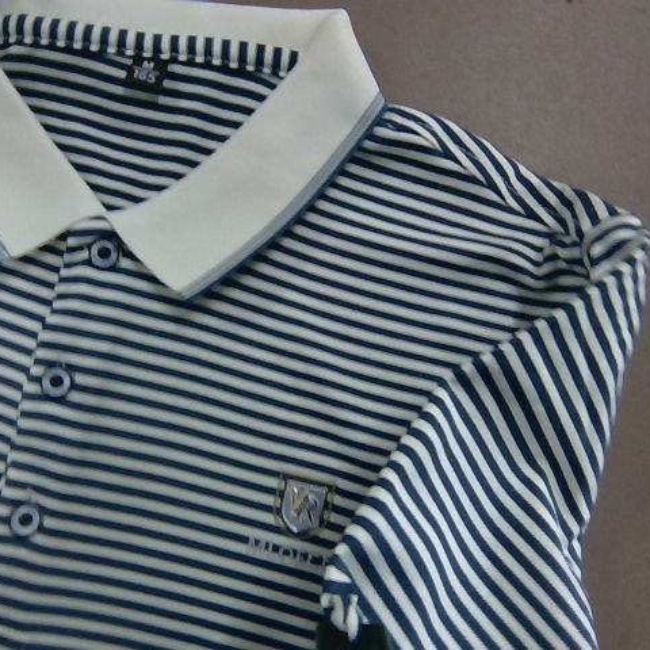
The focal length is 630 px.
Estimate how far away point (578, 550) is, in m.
0.206
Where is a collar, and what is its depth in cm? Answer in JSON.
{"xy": [18, 190], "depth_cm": 23.6}
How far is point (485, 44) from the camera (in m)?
0.253
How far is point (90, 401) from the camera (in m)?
0.228
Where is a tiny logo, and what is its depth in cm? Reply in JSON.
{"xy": [304, 501], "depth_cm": 22.5}
